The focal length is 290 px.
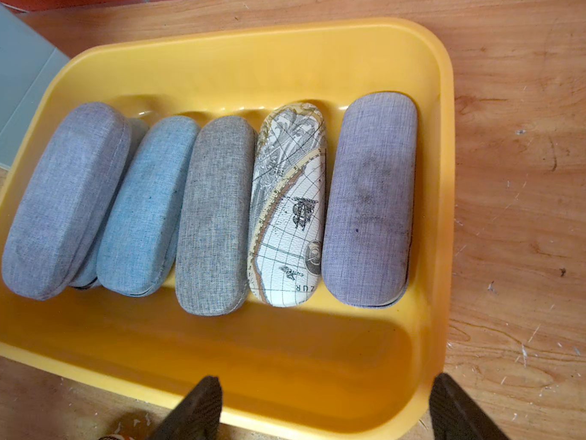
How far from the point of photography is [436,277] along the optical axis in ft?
0.46

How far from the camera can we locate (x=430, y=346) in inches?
5.16

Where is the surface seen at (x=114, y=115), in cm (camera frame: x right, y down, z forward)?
(-15.4, -8.5, 27.7)

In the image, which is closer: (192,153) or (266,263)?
(266,263)

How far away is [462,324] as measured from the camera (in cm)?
18.8

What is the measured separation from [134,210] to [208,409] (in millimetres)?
217

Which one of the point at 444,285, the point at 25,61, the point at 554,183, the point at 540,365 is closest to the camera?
the point at 444,285

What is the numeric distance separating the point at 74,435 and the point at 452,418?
1.085 ft

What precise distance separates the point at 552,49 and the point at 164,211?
352 millimetres

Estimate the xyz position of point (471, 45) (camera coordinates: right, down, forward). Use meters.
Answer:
(0.163, -0.148, 0.245)

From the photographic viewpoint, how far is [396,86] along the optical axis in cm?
22.8

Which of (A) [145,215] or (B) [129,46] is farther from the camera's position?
(B) [129,46]

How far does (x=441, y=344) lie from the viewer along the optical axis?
0.13 metres

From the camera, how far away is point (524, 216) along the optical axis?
0.19 m

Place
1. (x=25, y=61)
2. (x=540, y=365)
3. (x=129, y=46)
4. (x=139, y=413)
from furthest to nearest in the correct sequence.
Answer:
(x=25, y=61)
(x=129, y=46)
(x=139, y=413)
(x=540, y=365)

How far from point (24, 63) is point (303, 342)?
1.263ft

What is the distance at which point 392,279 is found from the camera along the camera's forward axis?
0.598ft

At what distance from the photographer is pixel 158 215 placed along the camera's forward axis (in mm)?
259

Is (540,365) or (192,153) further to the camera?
(192,153)

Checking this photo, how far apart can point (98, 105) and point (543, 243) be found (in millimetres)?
378

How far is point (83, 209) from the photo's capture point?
263 millimetres

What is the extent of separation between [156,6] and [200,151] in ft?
0.95

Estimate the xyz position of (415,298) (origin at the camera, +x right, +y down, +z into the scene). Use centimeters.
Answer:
(8.4, 5.0, 18.5)
